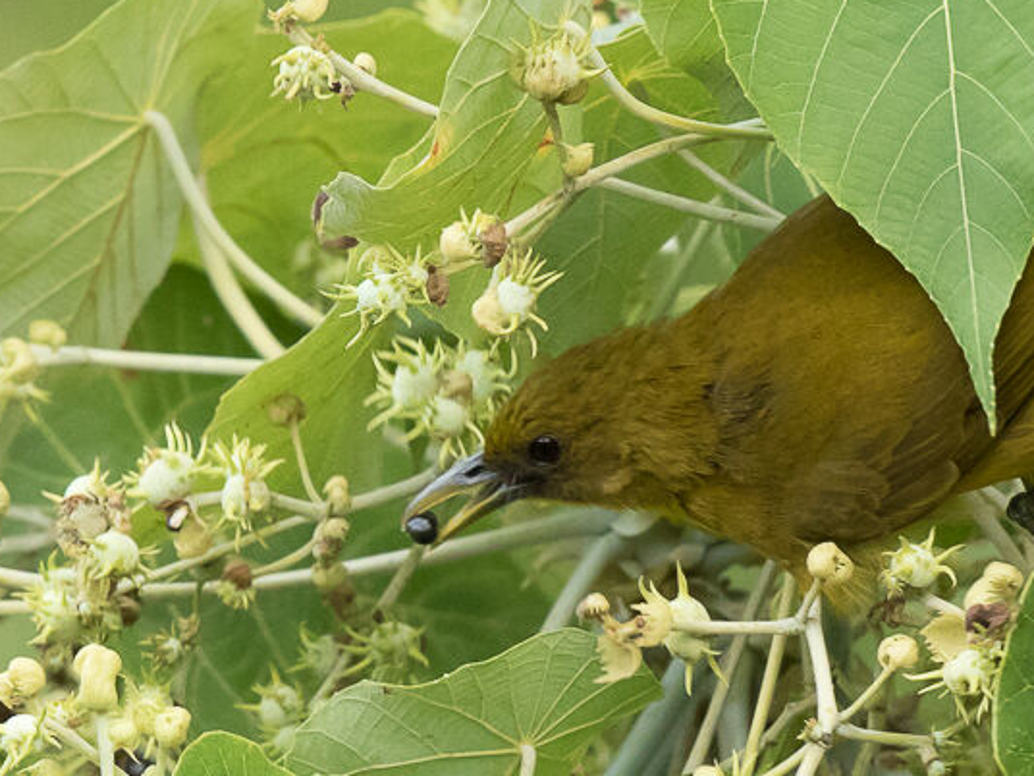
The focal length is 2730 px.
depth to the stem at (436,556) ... 419 mm
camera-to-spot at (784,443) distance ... 446 mm
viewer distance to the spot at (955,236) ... 354 mm
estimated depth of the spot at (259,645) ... 440 mm
